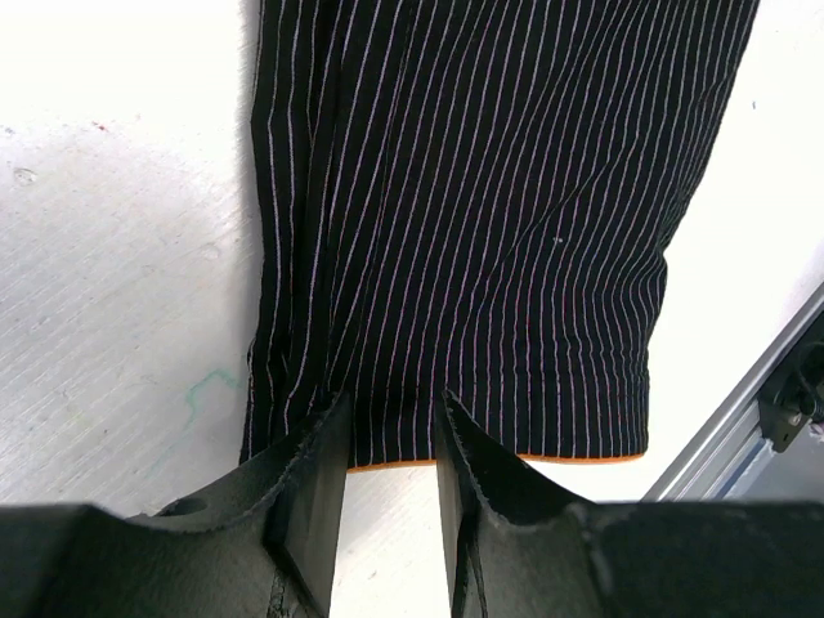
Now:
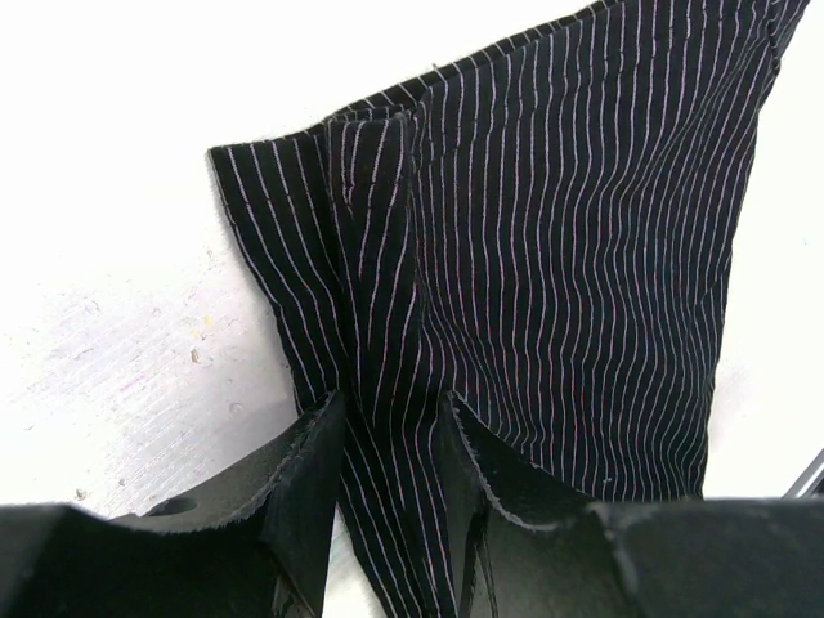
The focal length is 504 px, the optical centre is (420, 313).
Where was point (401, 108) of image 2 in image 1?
out of view
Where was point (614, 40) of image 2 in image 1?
out of view
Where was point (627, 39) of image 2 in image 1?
out of view
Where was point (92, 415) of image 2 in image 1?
out of view
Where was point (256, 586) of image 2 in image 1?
on the gripper
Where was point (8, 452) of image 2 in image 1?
out of view
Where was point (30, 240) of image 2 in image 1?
out of view
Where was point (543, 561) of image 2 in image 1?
on the gripper
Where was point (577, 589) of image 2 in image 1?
on the gripper
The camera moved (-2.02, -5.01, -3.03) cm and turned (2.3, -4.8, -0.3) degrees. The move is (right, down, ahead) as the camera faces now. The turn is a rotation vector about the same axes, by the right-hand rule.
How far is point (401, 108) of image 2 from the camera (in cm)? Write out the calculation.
In image 1: out of view, so can't triangulate
Depth ≈ 13.4 cm
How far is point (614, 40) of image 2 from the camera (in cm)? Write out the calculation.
In image 1: out of view, so can't triangulate
Depth ≈ 16.0 cm
